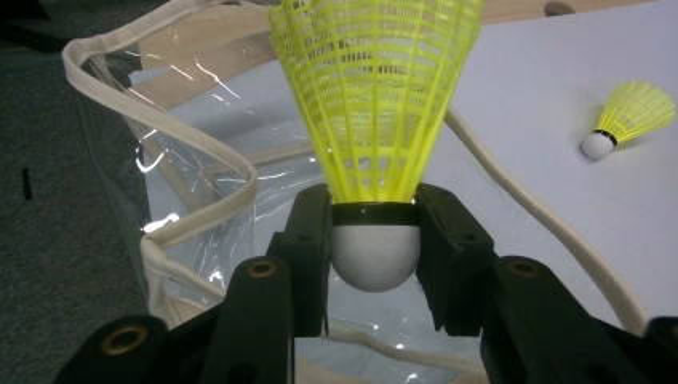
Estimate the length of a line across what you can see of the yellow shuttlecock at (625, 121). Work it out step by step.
Physical size ~ 5.3 cm
Edges: (612, 93), (633, 138)
Size in the image = sqrt((633 - 612)**2 + (138 - 93)**2) = 50 px
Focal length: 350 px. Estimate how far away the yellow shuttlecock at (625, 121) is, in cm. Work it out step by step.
Depth = focal length * physical size / size in the image = 350 * 5.3 / 50 = 37.1 cm
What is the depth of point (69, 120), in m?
1.024
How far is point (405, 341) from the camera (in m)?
0.294
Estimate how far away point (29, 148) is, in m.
0.984
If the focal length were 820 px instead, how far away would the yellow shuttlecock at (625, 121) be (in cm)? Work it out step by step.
Depth = focal length * physical size / size in the image = 820 * 5.3 / 50 = 86.9 cm
